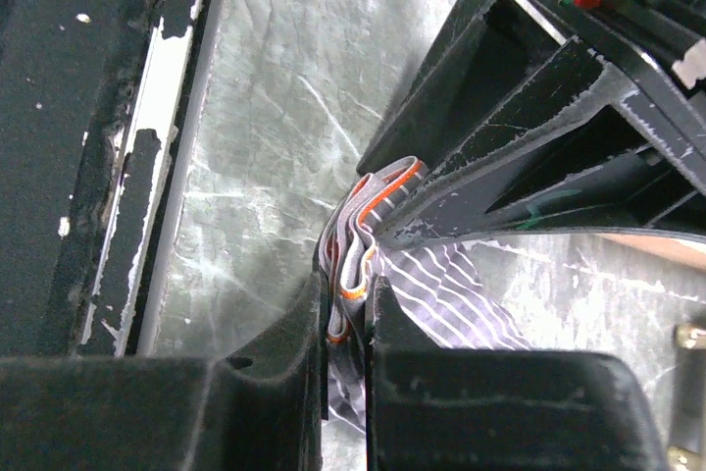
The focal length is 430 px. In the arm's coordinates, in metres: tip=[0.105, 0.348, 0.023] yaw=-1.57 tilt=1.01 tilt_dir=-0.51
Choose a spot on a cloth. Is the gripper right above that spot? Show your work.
Cloth: pixel (462, 319)
Where the gripper would land: (331, 281)
Error right in the picture: about 0.064 m
Error up in the picture: about -0.022 m
Picture right, in the arm's axes = (cos(yaw), sin(yaw)) = (cos(-1.57), sin(-1.57)) = (0.001, -1.000)
Picture up, in the arm's axes = (-sin(yaw), cos(yaw)) = (1.000, 0.001)
Move = error right * picture right + error up * picture up = 0.064 * (0.001, -1.000) + (-0.022) * (1.000, 0.001) = (-0.022, -0.064) m
New position = tip + move = (0.105, 0.348) + (-0.022, -0.064) = (0.083, 0.284) m
Distance to move = sqrt((-0.022)^2 + (-0.064)^2) = 0.068 m
Lined up (within 0.02 m)? 0.068 >= 0.02, so no
